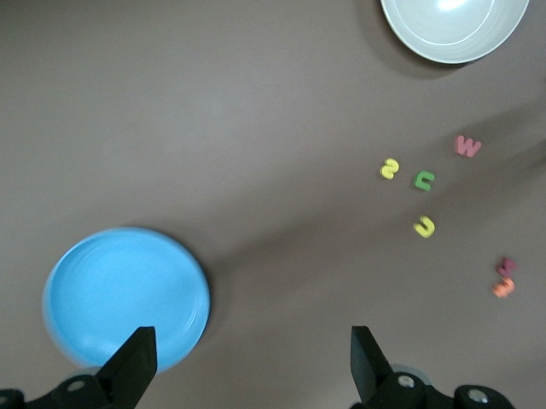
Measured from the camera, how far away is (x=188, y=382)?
18.37 inches

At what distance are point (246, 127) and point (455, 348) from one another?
17.96 inches

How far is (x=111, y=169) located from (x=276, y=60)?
0.247 m

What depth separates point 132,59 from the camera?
39.2cm

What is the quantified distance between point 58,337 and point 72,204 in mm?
169

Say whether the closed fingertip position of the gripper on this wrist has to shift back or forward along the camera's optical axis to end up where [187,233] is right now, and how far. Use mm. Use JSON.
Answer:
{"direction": "forward", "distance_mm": 268}

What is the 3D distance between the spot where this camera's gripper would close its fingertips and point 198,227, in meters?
0.286

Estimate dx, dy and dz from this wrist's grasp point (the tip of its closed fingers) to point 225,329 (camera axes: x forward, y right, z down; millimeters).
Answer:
(295, -59, 107)

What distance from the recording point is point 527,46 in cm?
44.1

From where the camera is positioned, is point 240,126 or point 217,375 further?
point 217,375

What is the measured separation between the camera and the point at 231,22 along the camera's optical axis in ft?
1.302

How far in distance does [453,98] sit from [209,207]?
35.7cm

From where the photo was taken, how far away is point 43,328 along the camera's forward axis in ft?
1.420

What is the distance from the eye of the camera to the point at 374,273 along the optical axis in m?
0.470

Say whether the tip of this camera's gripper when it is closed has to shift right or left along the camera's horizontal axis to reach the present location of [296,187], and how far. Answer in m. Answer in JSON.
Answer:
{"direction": "right", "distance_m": 0.038}

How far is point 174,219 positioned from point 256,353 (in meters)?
0.223

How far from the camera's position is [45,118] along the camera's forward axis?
392 millimetres

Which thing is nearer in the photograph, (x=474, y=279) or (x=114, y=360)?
(x=114, y=360)

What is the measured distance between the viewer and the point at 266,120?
42.0 cm

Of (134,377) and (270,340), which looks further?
(270,340)

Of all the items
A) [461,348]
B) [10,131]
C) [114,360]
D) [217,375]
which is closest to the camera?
[114,360]

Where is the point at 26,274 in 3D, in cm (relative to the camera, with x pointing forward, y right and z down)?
(41.9, -32.0, 8.5)

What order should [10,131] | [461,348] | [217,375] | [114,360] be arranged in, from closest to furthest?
[114,360]
[10,131]
[217,375]
[461,348]

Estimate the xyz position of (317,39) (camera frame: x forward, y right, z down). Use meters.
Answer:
(0.410, 0.053, -0.211)

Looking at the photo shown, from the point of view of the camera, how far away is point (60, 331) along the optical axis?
16.33 inches

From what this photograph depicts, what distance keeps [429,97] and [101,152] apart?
42.8cm

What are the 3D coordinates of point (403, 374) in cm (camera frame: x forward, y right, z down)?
(10.8, 4.2, 5.5)
